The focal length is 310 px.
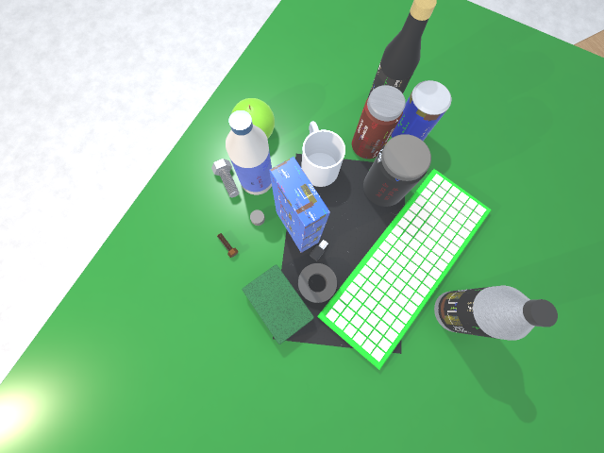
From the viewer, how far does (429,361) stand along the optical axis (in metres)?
0.516

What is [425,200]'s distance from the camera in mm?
571

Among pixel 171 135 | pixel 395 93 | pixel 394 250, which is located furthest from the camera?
pixel 171 135

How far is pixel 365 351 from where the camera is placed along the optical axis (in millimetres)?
503

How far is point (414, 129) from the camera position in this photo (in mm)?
550

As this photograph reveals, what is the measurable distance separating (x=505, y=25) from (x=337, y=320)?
0.765m

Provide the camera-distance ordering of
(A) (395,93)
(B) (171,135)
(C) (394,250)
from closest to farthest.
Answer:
(A) (395,93) < (C) (394,250) < (B) (171,135)

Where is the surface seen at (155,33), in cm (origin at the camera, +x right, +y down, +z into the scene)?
(-77.5, -101.9, 162.3)

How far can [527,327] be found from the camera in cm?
36.7

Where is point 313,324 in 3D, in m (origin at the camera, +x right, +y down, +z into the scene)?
(0.020, 0.167, 0.525)

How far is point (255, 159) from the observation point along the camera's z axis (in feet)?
1.490

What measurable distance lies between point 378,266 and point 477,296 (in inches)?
6.22

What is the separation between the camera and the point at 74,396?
48.7cm

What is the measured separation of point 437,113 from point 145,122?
1.422m

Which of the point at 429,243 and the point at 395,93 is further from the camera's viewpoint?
the point at 429,243

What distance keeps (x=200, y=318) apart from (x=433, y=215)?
17.83 inches

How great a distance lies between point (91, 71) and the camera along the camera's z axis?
1552 mm

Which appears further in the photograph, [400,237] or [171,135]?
[171,135]

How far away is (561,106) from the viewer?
25.75 inches

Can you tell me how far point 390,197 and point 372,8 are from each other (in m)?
0.487

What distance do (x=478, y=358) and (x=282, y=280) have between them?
0.357 meters

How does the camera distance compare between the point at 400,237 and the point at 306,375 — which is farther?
the point at 400,237

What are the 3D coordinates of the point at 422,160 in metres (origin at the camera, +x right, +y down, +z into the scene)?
(0.182, -0.099, 0.465)
